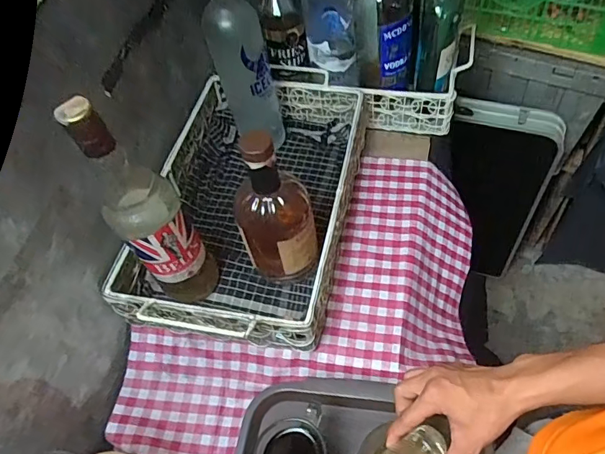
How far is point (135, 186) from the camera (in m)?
0.480
